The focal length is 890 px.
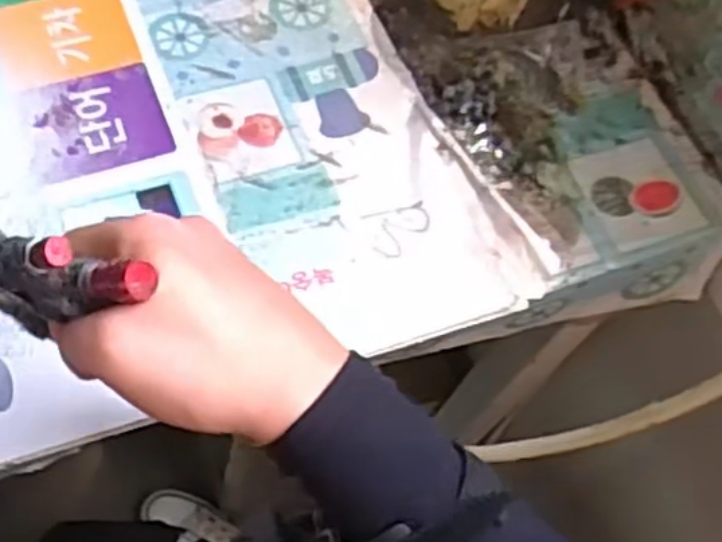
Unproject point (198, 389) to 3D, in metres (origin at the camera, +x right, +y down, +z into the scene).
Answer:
(-0.058, 0.042, 0.310)

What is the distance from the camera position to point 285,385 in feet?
1.038

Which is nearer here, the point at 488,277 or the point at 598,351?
the point at 488,277

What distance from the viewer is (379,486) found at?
0.319 metres

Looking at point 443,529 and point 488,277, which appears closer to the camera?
point 443,529

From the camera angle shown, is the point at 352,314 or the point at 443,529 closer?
the point at 443,529

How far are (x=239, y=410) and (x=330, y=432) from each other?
0.033m

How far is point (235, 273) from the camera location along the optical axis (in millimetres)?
337

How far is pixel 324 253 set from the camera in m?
0.522

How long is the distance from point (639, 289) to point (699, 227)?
0.057m

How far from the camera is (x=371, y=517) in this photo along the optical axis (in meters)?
0.322

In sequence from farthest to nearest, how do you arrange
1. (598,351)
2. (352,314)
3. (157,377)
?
(598,351), (352,314), (157,377)

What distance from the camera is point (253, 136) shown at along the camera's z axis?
55.4cm

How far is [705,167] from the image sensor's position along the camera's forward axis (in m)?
0.610

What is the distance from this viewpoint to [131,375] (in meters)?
0.304

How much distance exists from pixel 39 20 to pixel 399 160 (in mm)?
250

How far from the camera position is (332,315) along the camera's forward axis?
510 mm

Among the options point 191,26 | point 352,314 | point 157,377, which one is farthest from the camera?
point 191,26

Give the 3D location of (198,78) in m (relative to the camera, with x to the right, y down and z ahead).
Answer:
(-0.104, -0.121, 0.568)

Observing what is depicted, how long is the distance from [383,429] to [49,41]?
37.5 cm

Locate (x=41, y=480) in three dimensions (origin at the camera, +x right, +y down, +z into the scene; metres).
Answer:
(-0.424, 0.279, 1.120)

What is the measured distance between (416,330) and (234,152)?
0.153m

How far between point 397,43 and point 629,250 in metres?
0.193
